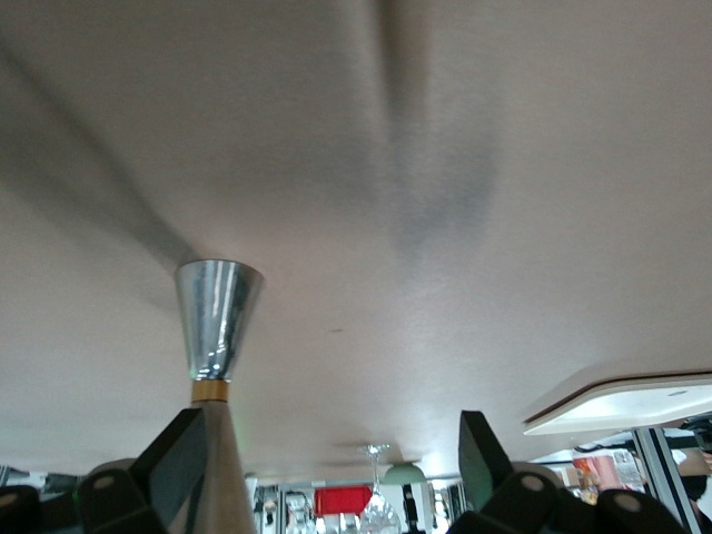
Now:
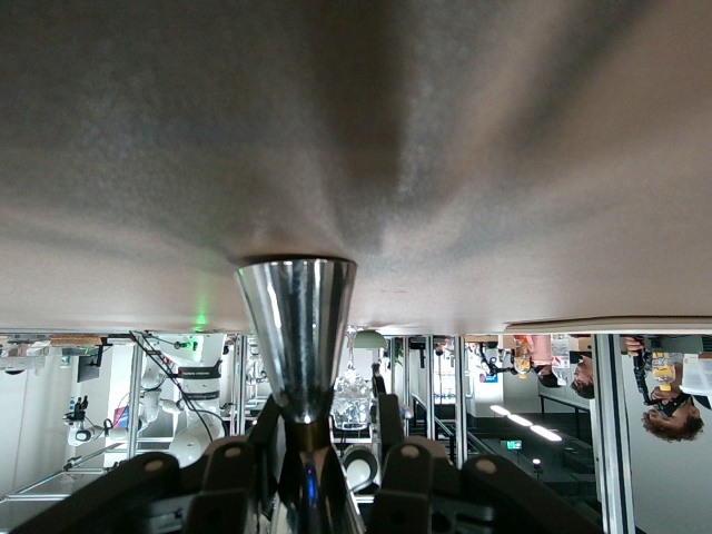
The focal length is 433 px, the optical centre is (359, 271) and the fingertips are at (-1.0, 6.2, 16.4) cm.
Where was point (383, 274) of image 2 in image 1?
[312, 298]
